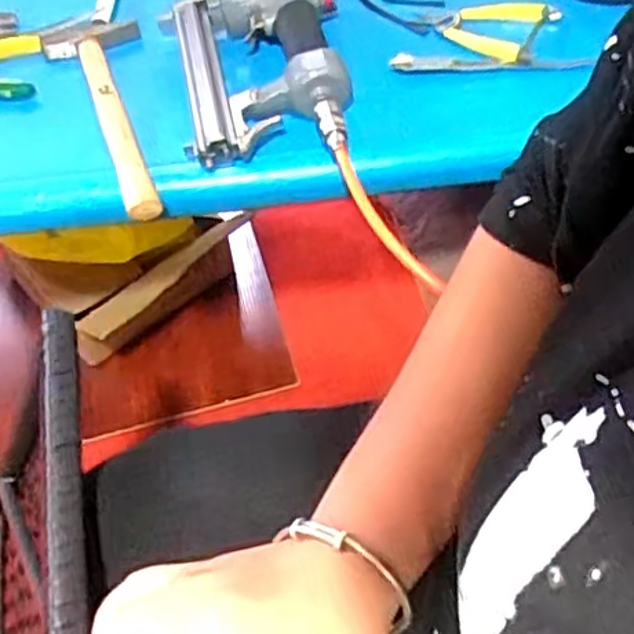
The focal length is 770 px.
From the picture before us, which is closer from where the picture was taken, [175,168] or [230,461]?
[230,461]

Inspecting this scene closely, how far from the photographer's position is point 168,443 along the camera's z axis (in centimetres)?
49.9

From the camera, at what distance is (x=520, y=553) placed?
0.25 m

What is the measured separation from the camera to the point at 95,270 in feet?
3.52

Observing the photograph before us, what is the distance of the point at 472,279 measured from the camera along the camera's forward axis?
15.68 inches

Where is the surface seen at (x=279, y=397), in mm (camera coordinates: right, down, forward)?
(-53, 111, 1098)

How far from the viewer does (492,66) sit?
683mm

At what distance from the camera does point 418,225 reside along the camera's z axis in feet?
3.48

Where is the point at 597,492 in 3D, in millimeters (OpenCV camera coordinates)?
(81, 50, 228)

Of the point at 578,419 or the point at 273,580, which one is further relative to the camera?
the point at 273,580

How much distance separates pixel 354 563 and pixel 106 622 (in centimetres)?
10.7

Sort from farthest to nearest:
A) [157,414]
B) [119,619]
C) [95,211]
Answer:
[157,414]
[95,211]
[119,619]

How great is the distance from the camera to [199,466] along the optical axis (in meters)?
0.50

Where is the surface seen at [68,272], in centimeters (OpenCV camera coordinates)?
(-34.7, -6.3, 107.5)

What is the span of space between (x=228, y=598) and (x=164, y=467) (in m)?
0.18

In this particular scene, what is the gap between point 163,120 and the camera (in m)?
0.78

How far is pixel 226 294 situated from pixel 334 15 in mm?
536

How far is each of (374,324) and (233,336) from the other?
206mm

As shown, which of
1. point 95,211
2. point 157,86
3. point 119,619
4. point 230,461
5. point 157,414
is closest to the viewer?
point 119,619

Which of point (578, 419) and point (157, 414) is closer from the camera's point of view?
point (578, 419)

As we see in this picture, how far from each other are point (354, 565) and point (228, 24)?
557mm

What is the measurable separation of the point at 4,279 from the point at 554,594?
3.846ft

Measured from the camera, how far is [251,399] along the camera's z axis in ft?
3.60
